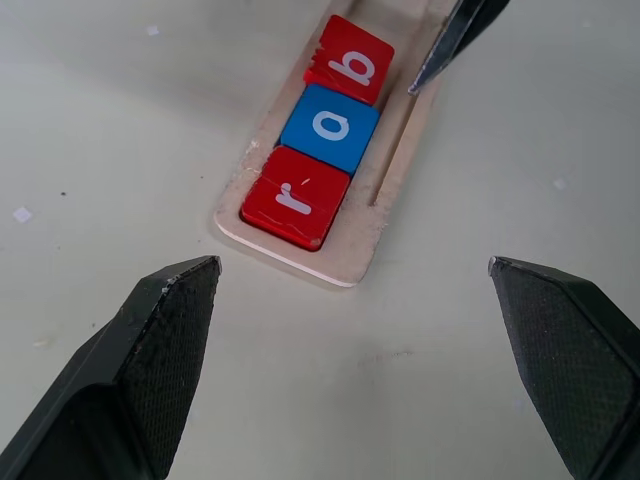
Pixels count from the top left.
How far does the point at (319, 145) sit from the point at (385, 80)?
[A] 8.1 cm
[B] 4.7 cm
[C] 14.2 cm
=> [B]
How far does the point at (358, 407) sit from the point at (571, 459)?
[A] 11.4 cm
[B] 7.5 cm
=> [B]
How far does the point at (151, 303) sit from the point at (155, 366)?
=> 1.1 cm
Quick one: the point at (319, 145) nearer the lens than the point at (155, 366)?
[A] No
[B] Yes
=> [A]
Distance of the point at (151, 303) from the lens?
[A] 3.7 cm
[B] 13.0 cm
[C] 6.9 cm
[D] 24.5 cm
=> [C]
